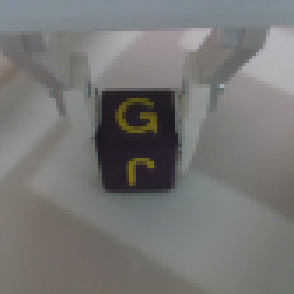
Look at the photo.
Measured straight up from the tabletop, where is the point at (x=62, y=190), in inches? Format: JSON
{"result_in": 0.0}

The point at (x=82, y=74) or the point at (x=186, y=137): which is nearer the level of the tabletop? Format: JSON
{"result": "point at (x=186, y=137)"}

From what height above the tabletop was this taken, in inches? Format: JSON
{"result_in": 6.7}

